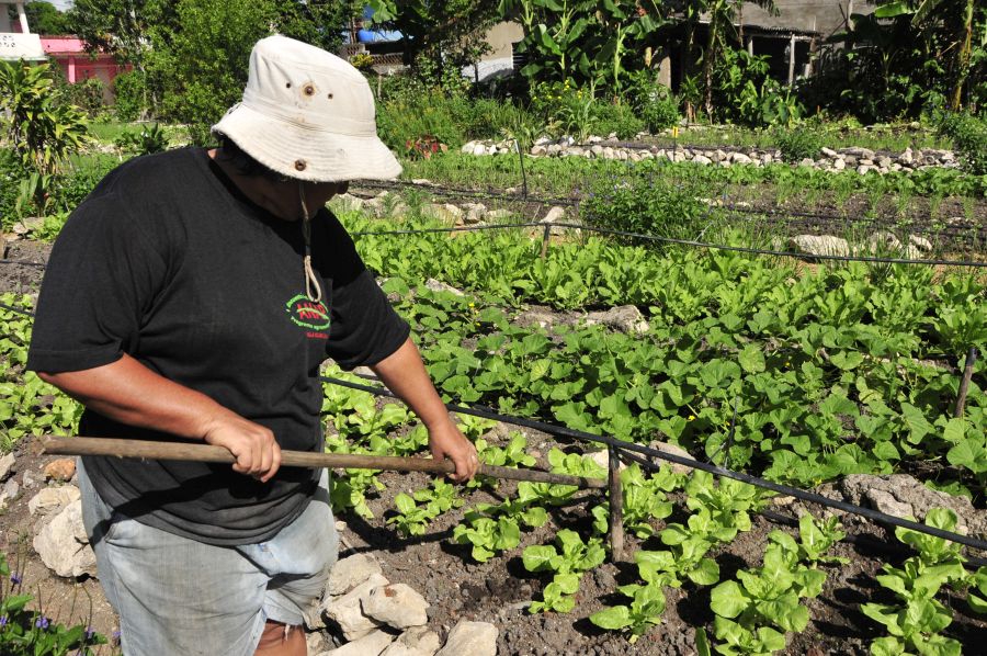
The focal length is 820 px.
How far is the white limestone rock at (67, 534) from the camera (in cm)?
322.5
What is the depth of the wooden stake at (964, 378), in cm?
352.1
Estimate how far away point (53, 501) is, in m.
3.645
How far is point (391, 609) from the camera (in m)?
2.689
